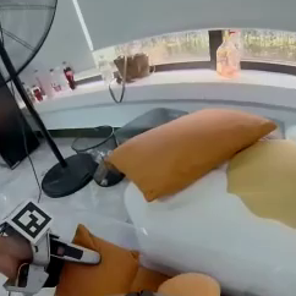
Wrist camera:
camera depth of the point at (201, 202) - 18.7 in
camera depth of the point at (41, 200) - 40.1 in
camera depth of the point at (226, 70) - 36.2 in
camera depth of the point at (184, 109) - 41.5 in
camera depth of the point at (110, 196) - 36.0 in
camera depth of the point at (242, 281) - 12.5 in
